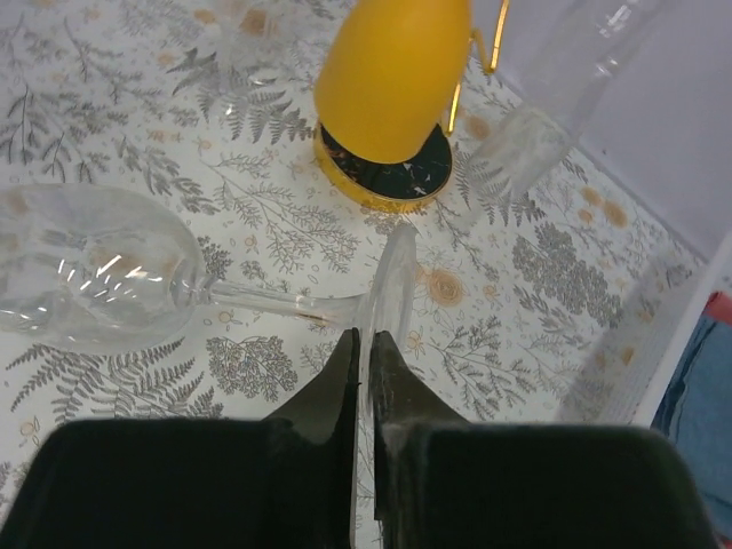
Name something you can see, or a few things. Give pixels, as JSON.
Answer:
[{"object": "wine glass", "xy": [136, 280]}]

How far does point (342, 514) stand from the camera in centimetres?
6.3

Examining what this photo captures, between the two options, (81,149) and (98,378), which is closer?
(98,378)

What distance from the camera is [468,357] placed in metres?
0.422

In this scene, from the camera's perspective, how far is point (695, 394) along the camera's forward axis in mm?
428

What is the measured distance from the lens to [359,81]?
0.822ft

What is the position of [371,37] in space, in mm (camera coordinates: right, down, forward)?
(1, -129, 236)

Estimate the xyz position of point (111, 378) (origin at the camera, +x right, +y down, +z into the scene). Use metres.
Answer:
(-0.183, 0.070, 0.314)

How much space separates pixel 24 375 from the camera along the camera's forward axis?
0.297m

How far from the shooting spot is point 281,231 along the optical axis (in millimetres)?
408

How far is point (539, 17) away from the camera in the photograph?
1.892ft

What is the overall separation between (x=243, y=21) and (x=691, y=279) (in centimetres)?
65.0

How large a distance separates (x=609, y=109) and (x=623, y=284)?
24.3 centimetres

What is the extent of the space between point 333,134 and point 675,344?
1.081 ft

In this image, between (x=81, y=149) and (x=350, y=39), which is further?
(x=81, y=149)

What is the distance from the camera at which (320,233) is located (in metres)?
0.421

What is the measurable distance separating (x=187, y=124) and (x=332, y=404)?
1.348 ft

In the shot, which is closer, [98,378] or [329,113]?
[329,113]
